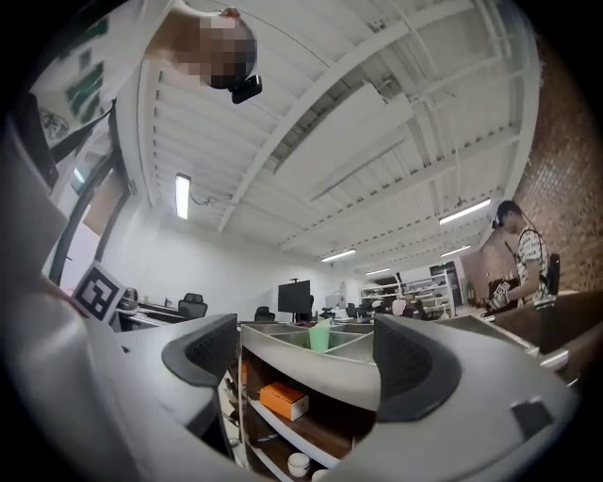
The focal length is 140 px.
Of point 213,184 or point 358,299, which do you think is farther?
point 358,299

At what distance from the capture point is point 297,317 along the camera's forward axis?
3.304m

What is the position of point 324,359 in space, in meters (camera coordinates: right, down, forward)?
(0.039, 0.207, 0.211)

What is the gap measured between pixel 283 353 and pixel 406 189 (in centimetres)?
261.2

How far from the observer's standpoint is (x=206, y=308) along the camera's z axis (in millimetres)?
2216

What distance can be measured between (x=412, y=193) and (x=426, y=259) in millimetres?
3272

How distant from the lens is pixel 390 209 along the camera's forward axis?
2.726 meters

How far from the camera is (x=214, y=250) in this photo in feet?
10.378

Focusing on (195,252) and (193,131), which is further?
(195,252)

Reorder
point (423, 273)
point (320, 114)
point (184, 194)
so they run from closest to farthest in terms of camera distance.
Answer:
point (320, 114)
point (184, 194)
point (423, 273)

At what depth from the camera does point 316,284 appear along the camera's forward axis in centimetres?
491.4

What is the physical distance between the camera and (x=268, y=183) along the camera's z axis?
2156 millimetres

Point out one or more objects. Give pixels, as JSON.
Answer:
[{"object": "orange box", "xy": [284, 400]}]

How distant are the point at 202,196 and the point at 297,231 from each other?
2289mm

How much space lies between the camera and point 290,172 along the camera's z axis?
1599mm

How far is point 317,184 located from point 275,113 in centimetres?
101.2

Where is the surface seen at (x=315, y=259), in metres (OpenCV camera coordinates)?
(0.464, 0.616, 5.307)

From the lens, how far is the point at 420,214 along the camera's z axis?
2783mm
